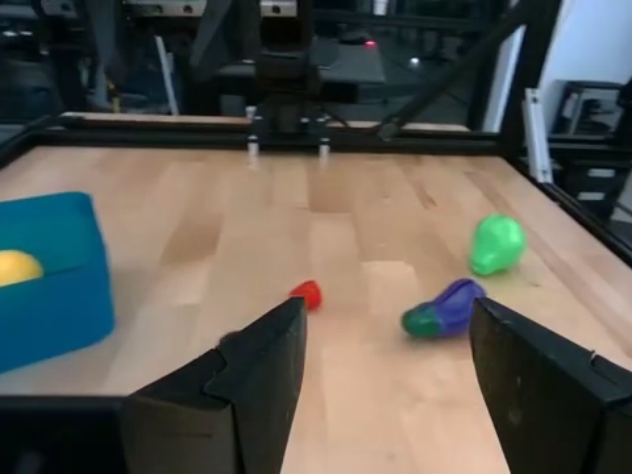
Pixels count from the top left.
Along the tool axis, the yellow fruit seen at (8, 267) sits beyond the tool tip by 0.178 m.
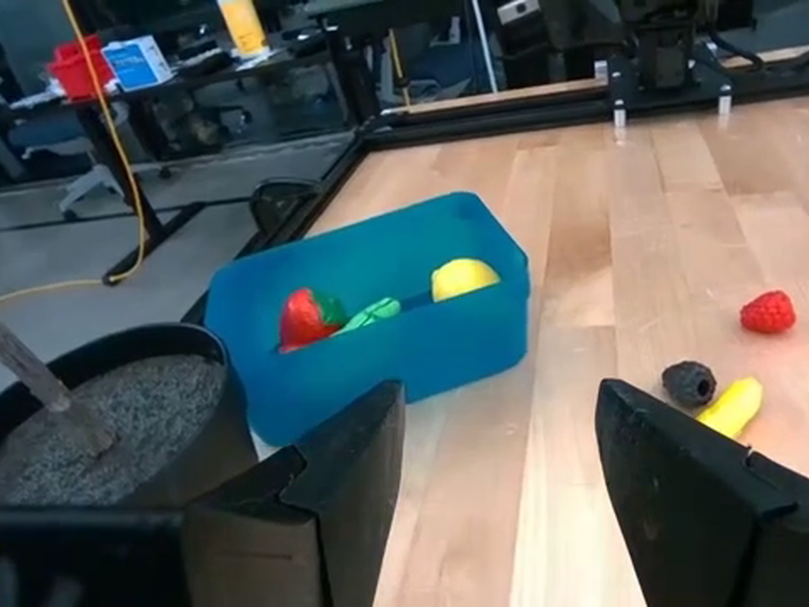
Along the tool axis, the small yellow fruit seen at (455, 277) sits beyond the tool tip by 0.236 m.
